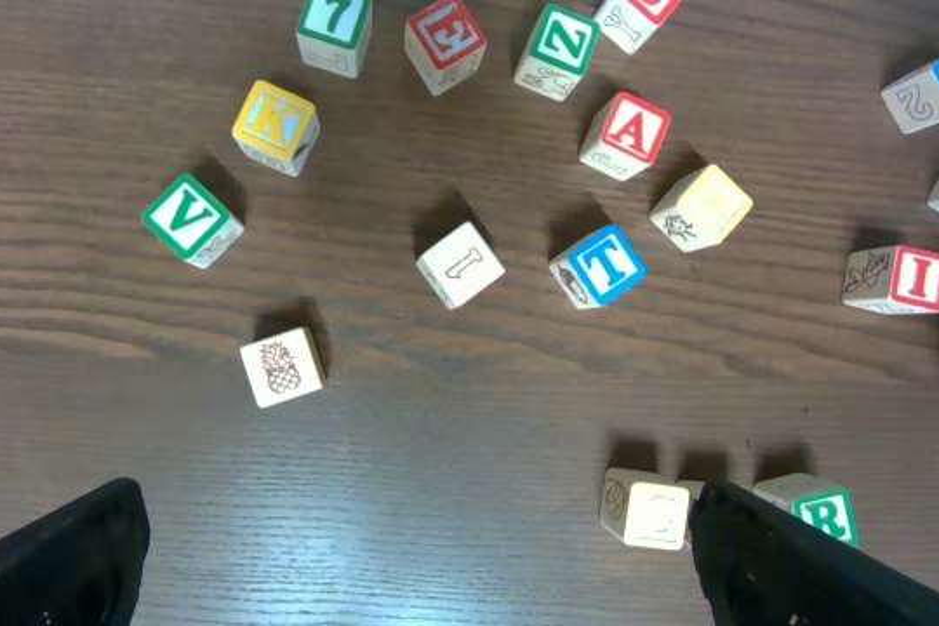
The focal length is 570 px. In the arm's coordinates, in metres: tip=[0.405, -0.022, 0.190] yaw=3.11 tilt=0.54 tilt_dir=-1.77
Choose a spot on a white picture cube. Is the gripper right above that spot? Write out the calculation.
White picture cube: pixel (458, 263)
Where the gripper would land: (373, 406)
Gap right in the image: about 0.038 m
Gap up in the image: about 0.070 m
Image right, in the arm's axes = (cos(yaw), sin(yaw)) = (cos(3.11), sin(3.11)) = (-1.000, 0.032)
Image up, in the arm's axes = (-sin(yaw), cos(yaw)) = (-0.032, -1.000)
Move = gap right * image right + gap up * image up = 0.038 * (-1.000, 0.032) + 0.070 * (-0.032, -1.000) = (-0.040, -0.069) m
New position = tip + move = (0.405, -0.022) + (-0.040, -0.069) = (0.365, -0.091) m
Distance to move = sqrt((-0.040)^2 + (-0.069)^2) = 0.080 m
Lined up (within 0.02 m)? 0.080 >= 0.02, so no
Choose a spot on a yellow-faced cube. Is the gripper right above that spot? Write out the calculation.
Yellow-faced cube: pixel (701, 209)
Where the gripper would land: (373, 406)
Gap right in the image: about 0.159 m
Gap up in the image: about 0.100 m
Image right, in the arm's axes = (cos(yaw), sin(yaw)) = (cos(3.11), sin(3.11)) = (-1.000, 0.032)
Image up, in the arm's axes = (-sin(yaw), cos(yaw)) = (-0.032, -1.000)
Move = gap right * image right + gap up * image up = 0.159 * (-1.000, 0.032) + 0.100 * (-0.032, -1.000) = (-0.162, -0.095) m
New position = tip + move = (0.405, -0.022) + (-0.162, -0.095) = (0.243, -0.117) m
Distance to move = sqrt((-0.162)^2 + (-0.095)^2) = 0.188 m
Lined up (within 0.02 m)? 0.188 >= 0.02, so no
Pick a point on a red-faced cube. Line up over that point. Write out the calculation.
Red-faced cube: pixel (621, 146)
Where the gripper would land: (373, 406)
Gap right in the image: about 0.118 m
Gap up in the image: about 0.130 m
Image right, in the arm's axes = (cos(yaw), sin(yaw)) = (cos(3.11), sin(3.11)) = (-1.000, 0.032)
Image up, in the arm's axes = (-sin(yaw), cos(yaw)) = (-0.032, -1.000)
Move = gap right * image right + gap up * image up = 0.118 * (-1.000, 0.032) + 0.130 * (-0.032, -1.000) = (-0.122, -0.126) m
New position = tip + move = (0.405, -0.022) + (-0.122, -0.126) = (0.283, -0.148) m
Distance to move = sqrt((-0.122)^2 + (-0.126)^2) = 0.175 m
Lined up to begin with (within 0.02 m)? 0.175 >= 0.02, so no
